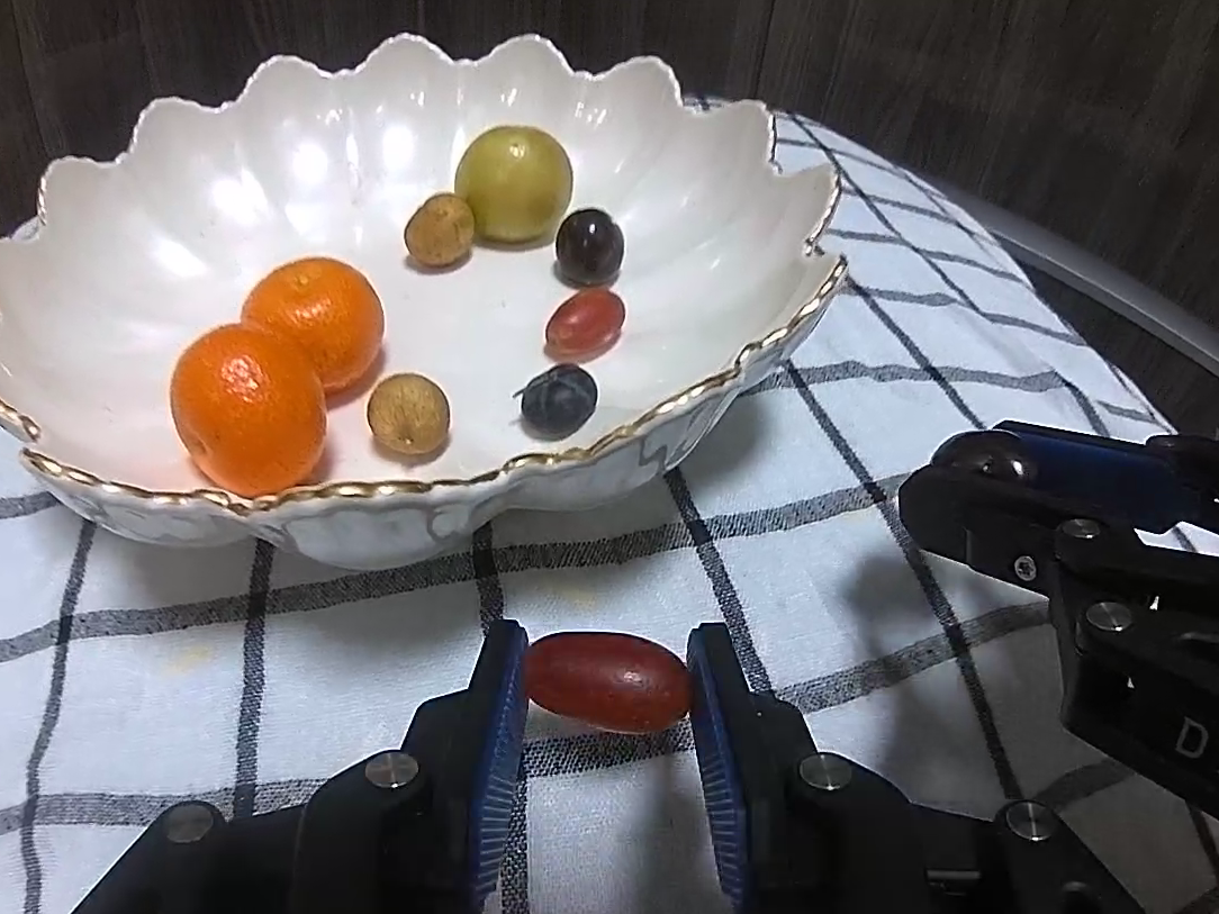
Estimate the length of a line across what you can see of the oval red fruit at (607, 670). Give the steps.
True span ≈ 1.7 cm
Edge pixels: (607, 632), (607, 731)
Span in pixels = 731 - 632 = 99 px
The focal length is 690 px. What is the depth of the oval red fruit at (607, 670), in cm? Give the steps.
Distance = focal length · true span / span in pixels = 690 · 1.7 / 99 = 11.8 cm
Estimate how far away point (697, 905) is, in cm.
12.0
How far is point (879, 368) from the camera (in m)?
0.239
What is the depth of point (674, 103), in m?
0.260
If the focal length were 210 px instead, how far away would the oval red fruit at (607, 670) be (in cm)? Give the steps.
Distance = focal length · true span / span in pixels = 210 · 1.7 / 99 = 3.6 cm
